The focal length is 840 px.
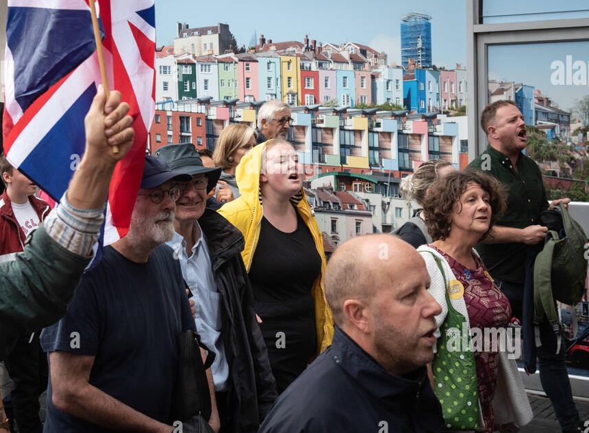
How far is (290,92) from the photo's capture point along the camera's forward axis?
874cm

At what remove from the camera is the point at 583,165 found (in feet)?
24.0

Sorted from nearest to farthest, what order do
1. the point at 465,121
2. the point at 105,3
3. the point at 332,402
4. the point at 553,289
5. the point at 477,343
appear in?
the point at 332,402 < the point at 105,3 < the point at 477,343 < the point at 553,289 < the point at 465,121

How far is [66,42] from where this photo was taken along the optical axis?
300cm

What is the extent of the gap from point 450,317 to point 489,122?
270cm

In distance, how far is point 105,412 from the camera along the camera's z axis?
3.28 metres

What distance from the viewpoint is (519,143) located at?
625 centimetres

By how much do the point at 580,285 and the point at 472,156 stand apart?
210 cm

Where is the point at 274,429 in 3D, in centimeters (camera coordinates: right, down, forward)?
(-6, 66, 261)

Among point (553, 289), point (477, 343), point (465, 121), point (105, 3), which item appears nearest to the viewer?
point (105, 3)

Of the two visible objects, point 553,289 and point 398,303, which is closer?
point 398,303

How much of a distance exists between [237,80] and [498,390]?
543 cm

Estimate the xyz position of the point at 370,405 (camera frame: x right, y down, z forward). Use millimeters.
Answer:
(240, 601, 2691)

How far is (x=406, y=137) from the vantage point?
8.13 m

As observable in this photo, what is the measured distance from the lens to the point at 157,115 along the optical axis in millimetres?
9839

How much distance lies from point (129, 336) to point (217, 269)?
1.20m

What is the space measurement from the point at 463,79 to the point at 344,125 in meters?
1.30

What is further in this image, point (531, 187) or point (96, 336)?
point (531, 187)

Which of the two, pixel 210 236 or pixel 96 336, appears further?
pixel 210 236

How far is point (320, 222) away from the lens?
864 centimetres

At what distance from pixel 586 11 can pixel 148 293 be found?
5151 millimetres

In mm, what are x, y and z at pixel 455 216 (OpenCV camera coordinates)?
(865, -1, 4555)

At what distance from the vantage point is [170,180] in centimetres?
389
